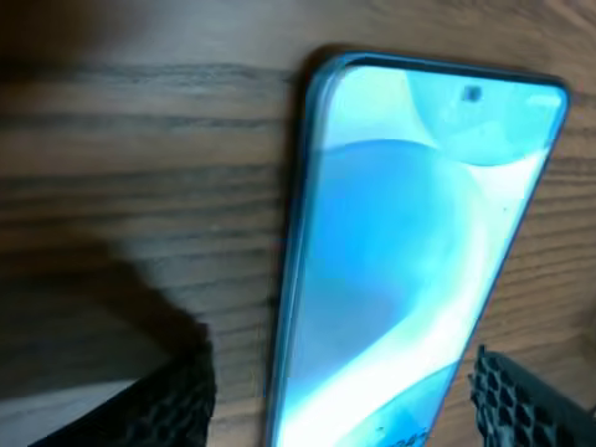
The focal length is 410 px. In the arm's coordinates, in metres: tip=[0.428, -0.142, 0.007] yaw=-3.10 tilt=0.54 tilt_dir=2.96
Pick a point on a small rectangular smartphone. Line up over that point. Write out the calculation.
Small rectangular smartphone: pixel (428, 132)
Going straight down, the gripper lands at: (321, 337)
Error right in the picture ≈ 0.026 m
Error up in the picture ≈ 0.050 m
Picture right, in the arm's axes = (cos(yaw), sin(yaw)) = (cos(-3.10), sin(-3.10)) = (-0.999, -0.042)
Picture up, in the arm's axes = (-sin(yaw), cos(yaw)) = (0.042, -0.999)
Move = error right × picture right + error up × picture up = 0.026 × (-0.999, -0.042) + 0.050 × (0.042, -0.999) = (-0.024, -0.051) m
Goal = tip + move = (0.428, -0.142) + (-0.024, -0.051) = (0.404, -0.193) m
Length of the move = √((-0.024)² + (-0.051)²) = 0.056 m
Already lined up (within 0.02 m)? 0.056 ≥ 0.02, so no
